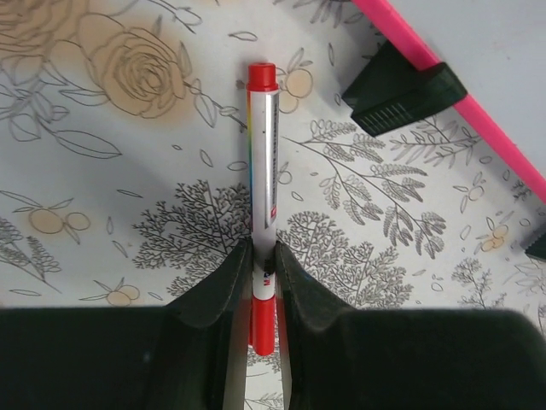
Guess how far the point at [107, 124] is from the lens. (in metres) 0.112 m
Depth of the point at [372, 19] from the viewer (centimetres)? 8.7 cm
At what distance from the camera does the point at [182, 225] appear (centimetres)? 13.8 cm
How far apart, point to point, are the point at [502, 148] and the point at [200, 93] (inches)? 4.1 in
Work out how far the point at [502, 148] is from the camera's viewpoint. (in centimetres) 11.4 cm
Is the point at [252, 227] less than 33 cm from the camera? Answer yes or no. yes
